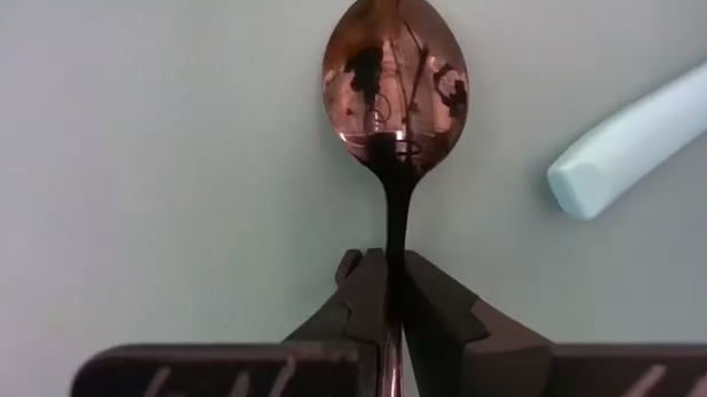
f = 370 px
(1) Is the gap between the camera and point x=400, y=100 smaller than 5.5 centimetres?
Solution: No
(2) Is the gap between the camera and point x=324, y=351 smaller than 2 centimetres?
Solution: No
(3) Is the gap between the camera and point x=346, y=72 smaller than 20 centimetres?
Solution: Yes
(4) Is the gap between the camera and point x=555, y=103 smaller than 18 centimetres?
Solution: Yes
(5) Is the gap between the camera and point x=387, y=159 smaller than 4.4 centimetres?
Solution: No
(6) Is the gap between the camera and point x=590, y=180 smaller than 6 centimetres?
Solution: No
